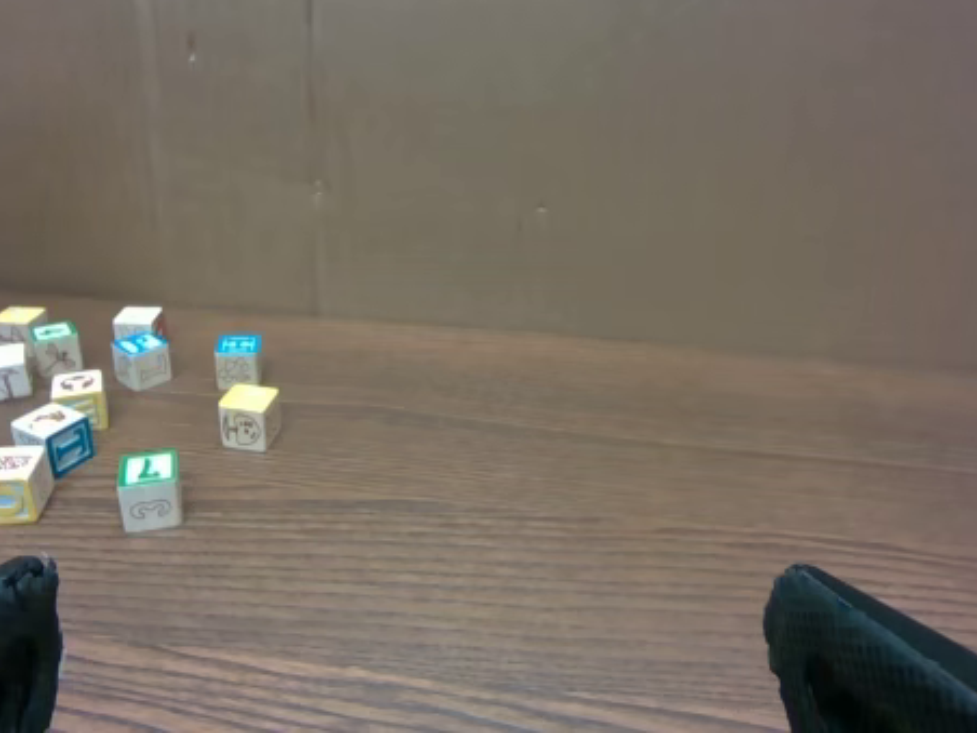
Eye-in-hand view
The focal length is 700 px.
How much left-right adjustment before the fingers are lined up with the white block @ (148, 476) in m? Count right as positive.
-0.152
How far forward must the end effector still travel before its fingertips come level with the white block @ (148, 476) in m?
0.233
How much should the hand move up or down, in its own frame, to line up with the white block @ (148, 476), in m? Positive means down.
0.147
